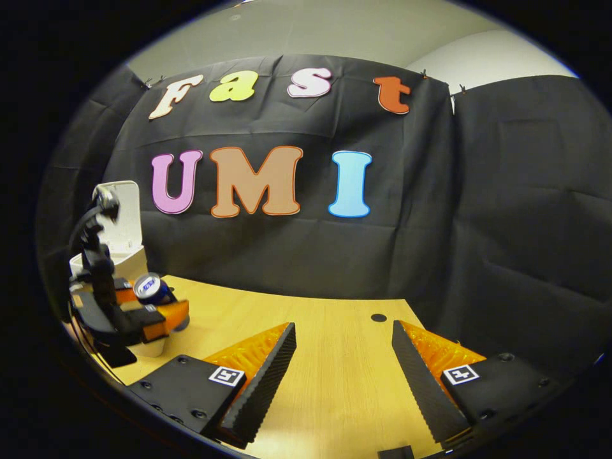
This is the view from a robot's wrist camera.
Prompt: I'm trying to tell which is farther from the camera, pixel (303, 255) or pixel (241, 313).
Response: Pixel (303, 255).

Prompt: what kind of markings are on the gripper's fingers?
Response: they have small black and white square tags on them.

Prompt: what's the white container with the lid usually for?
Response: it's normally used for storing things or keeping them covered.

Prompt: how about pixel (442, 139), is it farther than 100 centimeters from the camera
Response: No.

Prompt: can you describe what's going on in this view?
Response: a gripper with black and orange fingers is held open over a light wooden table. behind it hangs a dark curtain with colorful letters on it, and on the left there's another black and orange device near a blue can and a white container with its lid up.

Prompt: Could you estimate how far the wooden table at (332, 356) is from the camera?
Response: Approx. 42.5 centimeters.

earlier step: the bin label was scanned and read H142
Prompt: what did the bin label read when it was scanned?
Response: it read H142

